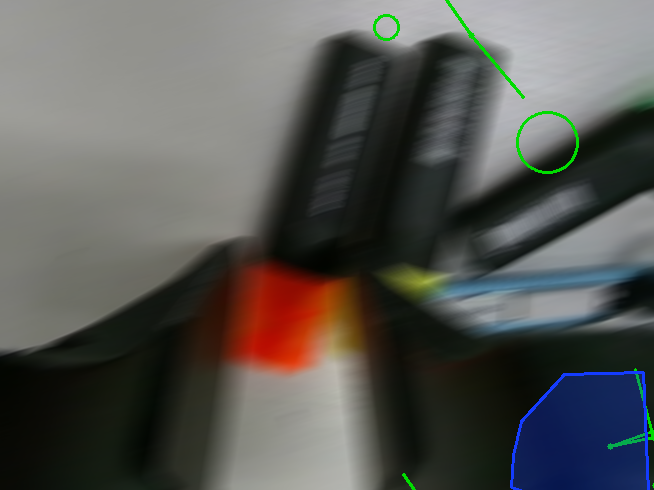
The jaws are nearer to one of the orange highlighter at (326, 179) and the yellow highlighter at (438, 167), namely the orange highlighter.
